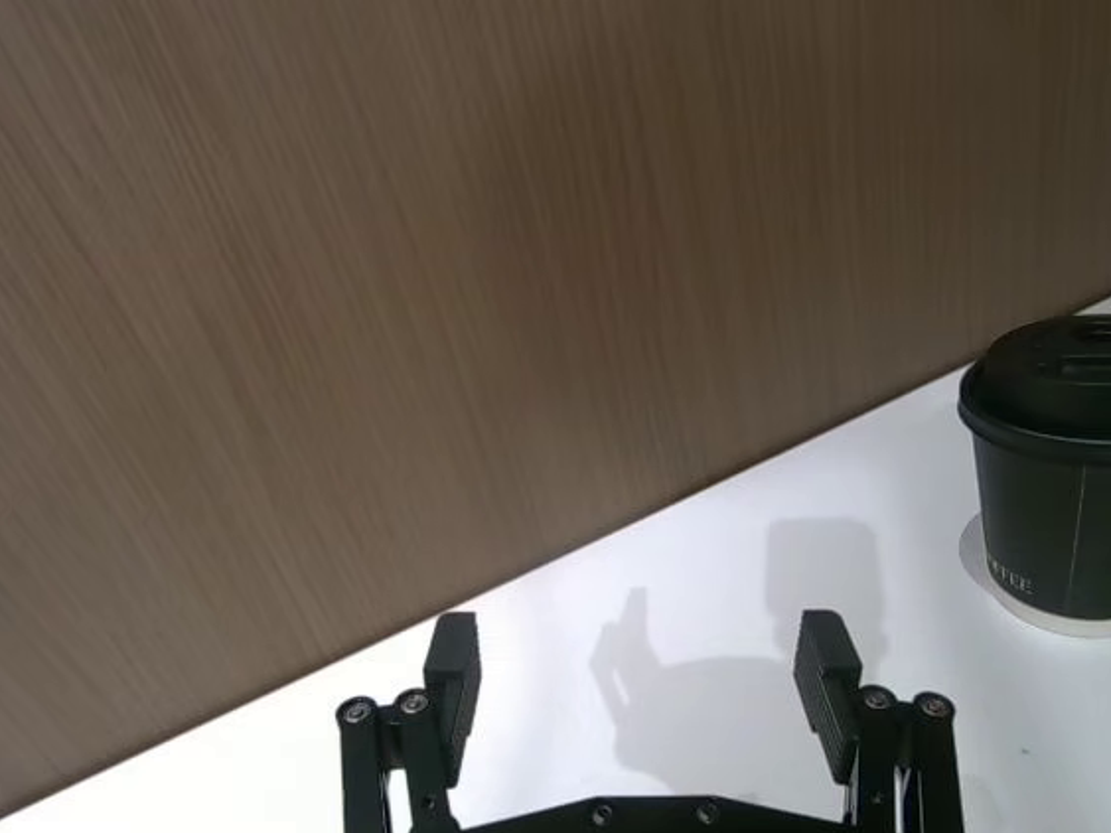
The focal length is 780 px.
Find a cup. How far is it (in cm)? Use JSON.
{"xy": [1100, 419], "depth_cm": 24.8}
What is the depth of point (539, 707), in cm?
30.5
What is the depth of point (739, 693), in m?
0.294
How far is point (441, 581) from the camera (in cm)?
40.4
